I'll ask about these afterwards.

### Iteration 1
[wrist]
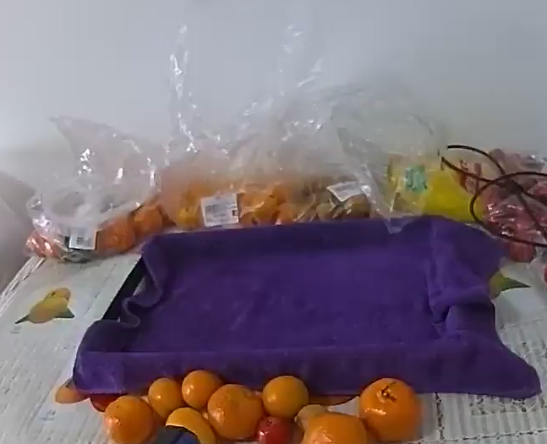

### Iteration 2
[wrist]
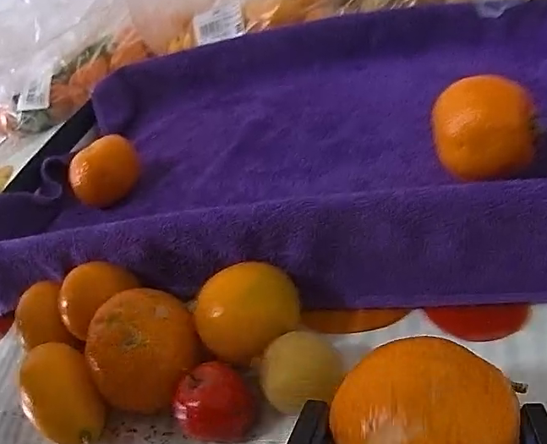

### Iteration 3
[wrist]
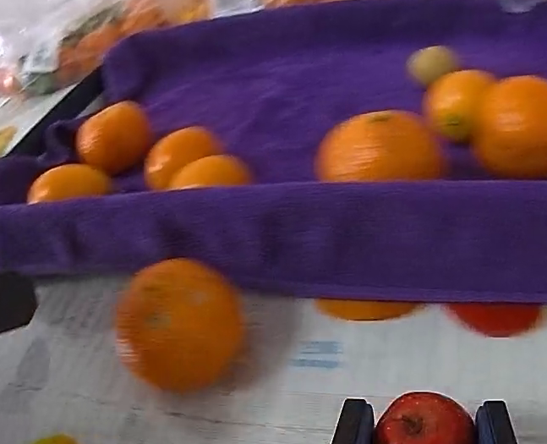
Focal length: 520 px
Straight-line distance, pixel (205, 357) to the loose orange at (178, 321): 0.5 in.
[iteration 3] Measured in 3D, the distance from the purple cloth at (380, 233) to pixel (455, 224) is 0.9 in.
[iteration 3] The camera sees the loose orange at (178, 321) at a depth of 6.0 in.
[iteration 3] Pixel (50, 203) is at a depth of 8.3 in.
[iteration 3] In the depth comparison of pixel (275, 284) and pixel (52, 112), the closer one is pixel (275, 284).
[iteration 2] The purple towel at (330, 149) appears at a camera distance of 9.8 in.
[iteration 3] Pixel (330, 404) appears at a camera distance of 5.7 in.
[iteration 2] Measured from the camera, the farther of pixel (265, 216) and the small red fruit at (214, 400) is pixel (265, 216).
